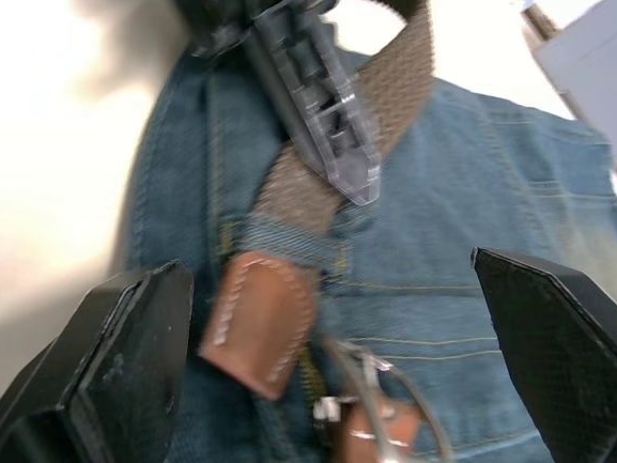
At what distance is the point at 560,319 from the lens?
7.1cm

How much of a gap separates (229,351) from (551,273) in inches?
2.94

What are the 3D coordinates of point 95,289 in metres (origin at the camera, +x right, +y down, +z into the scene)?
(-0.038, 0.010, 0.073)

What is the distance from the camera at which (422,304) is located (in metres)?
0.174

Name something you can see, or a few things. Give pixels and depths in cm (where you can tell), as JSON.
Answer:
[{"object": "belt", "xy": [385, 99], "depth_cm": 15.8}, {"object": "buckle", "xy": [396, 436]}]

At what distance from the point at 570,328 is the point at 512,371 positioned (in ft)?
0.073

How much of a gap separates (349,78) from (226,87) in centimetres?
4.5

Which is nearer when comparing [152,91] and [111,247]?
[111,247]

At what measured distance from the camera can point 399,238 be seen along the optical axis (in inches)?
7.65

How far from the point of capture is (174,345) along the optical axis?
0.084 meters

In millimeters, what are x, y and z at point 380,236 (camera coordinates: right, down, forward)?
(31, 2, 184)

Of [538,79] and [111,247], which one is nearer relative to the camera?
[111,247]

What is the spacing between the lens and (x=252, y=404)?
10.7 centimetres

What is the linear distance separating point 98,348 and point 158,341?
1.6 centimetres

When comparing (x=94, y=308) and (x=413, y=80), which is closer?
(x=94, y=308)

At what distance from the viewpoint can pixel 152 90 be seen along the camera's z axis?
0.507ft

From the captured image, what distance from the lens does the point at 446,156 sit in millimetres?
268

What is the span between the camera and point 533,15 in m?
0.621
